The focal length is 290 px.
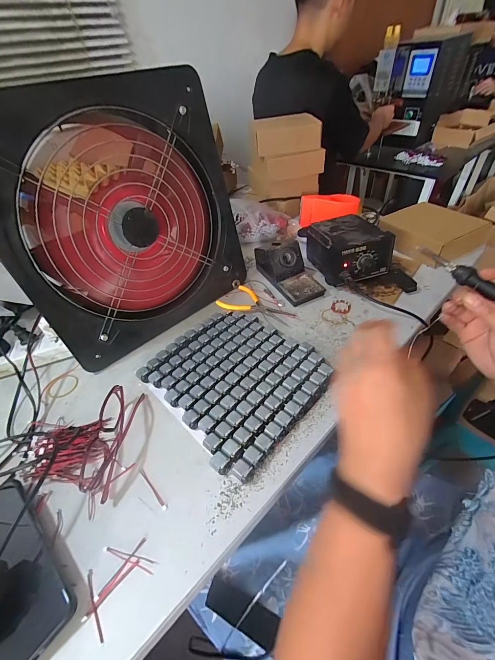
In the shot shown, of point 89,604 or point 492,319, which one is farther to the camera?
point 492,319

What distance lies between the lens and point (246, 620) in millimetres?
329

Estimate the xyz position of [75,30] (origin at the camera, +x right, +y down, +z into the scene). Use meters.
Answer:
(-0.512, -0.890, 0.847)

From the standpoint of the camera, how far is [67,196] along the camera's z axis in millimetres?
353

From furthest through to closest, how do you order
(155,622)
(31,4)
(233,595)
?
(31,4) → (233,595) → (155,622)

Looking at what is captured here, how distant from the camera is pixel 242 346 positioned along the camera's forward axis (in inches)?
17.97

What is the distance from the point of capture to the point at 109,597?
265mm

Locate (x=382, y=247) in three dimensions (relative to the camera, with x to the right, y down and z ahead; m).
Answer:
(0.246, -0.151, 0.521)

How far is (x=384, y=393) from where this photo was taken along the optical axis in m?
0.226

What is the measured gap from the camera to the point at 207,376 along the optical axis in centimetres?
42.1

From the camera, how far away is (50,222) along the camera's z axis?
35.2 cm

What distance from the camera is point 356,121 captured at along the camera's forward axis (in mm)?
1164

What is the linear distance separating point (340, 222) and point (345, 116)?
847 millimetres

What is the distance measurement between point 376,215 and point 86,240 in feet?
2.235

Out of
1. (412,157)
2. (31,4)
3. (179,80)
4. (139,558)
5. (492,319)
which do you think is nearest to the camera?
(139,558)

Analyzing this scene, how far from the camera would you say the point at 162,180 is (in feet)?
1.382

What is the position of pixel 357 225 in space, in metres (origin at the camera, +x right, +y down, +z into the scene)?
(0.219, -0.209, 0.567)

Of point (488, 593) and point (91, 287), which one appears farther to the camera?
point (91, 287)

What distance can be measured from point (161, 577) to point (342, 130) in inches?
57.50

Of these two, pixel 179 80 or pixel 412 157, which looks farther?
pixel 412 157

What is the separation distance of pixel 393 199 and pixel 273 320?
2077 mm

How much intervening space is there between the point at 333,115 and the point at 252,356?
1.145m

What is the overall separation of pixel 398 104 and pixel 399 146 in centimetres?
18.3
